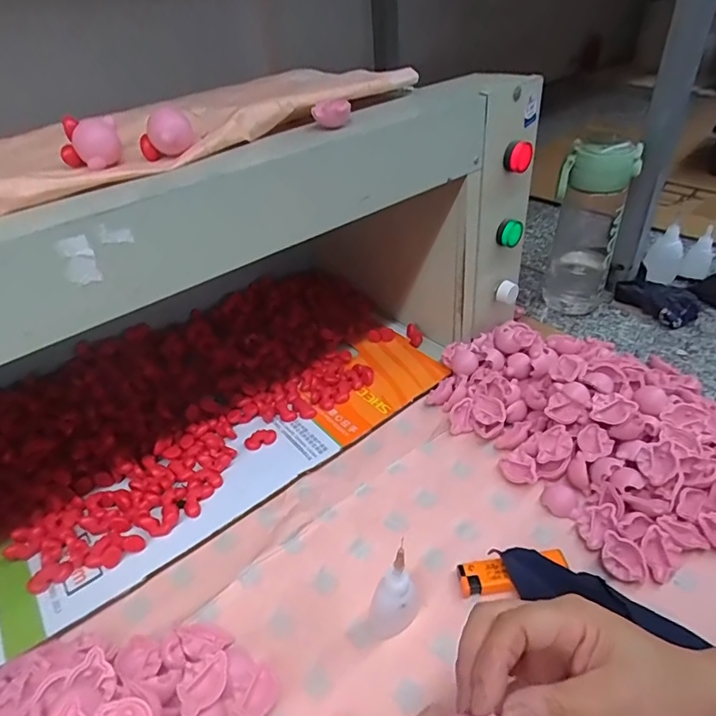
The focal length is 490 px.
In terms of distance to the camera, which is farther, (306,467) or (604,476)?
(306,467)

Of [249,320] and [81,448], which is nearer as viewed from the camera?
[81,448]

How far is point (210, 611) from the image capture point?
36.3cm

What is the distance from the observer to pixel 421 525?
1.354 feet

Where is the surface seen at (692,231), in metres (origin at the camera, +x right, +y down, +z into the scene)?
(0.523, -0.198, 0.764)

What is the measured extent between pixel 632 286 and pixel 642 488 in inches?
12.93

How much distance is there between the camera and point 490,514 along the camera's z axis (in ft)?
1.352

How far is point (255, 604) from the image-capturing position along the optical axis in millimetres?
363

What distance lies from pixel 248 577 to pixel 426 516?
153mm

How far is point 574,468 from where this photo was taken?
421 millimetres

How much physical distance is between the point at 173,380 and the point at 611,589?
44.7cm

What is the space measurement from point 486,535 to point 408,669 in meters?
0.117

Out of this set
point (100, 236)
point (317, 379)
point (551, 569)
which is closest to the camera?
point (100, 236)

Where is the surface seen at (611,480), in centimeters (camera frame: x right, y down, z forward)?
(20.5, 9.9, 39.6)

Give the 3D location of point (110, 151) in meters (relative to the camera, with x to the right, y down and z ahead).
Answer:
(-0.164, -0.137, 0.325)

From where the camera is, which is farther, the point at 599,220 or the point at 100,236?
the point at 599,220

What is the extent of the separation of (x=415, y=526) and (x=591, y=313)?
38.4cm

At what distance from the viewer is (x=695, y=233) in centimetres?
76.7

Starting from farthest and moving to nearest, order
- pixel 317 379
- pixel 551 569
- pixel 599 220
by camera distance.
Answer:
pixel 599 220, pixel 317 379, pixel 551 569

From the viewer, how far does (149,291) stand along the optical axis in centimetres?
29.3

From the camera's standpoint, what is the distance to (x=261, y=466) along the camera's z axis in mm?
462

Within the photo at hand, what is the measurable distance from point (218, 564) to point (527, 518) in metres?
0.258

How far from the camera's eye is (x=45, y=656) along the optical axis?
314 mm
